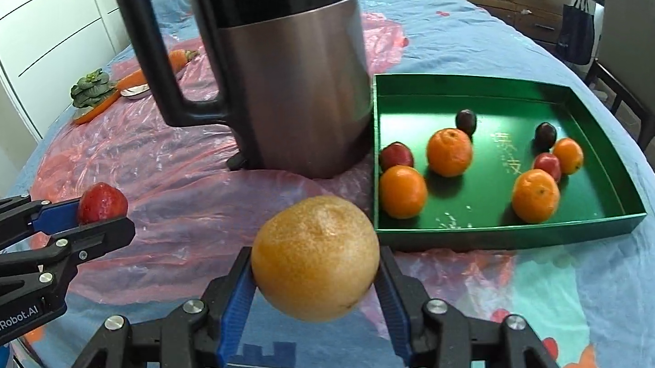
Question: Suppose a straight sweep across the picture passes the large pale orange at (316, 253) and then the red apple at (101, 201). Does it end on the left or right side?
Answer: left

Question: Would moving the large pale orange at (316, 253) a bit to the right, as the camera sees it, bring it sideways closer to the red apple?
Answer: no

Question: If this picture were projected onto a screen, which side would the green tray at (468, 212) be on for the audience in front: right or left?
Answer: right

